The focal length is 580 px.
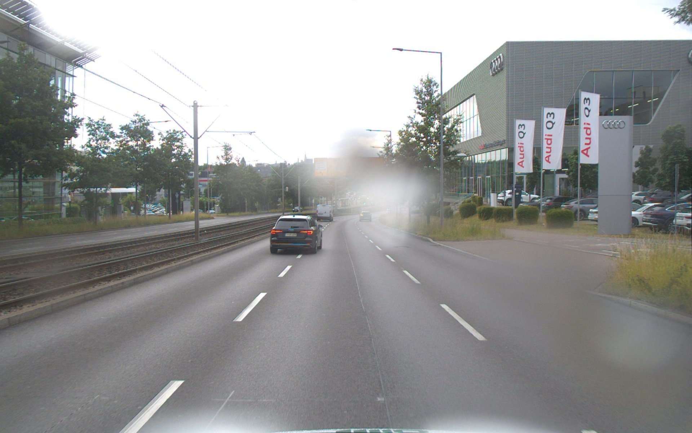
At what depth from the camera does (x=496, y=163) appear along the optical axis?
79668mm

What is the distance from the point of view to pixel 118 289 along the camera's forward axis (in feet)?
37.6

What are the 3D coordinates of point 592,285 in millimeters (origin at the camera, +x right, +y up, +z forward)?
(5213, -1483, 12578)

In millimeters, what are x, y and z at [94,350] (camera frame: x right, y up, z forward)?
(-2877, -1461, 6511)

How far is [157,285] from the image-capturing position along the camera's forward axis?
12.4 metres

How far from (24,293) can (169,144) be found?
6730 centimetres

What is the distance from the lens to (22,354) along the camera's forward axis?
626 centimetres

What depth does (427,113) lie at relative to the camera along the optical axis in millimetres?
43102

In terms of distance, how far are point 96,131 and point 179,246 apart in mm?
29555

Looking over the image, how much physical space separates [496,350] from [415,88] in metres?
38.0

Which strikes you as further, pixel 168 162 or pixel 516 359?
pixel 168 162

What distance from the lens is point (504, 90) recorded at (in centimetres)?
7425

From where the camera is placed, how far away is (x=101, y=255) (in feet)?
70.5

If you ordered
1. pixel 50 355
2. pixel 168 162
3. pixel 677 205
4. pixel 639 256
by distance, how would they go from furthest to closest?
pixel 168 162
pixel 677 205
pixel 639 256
pixel 50 355

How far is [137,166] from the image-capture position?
64.4m

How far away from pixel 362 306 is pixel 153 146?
2735 inches

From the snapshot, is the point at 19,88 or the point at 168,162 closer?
the point at 19,88

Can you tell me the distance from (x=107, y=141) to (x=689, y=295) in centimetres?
5251

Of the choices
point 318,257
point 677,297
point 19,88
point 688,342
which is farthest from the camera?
point 19,88

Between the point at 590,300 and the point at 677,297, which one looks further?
the point at 590,300

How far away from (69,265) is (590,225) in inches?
1193

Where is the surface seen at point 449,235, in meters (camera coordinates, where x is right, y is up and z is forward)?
(5.52, -1.21, 32.65)

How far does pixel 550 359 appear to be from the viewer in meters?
6.19
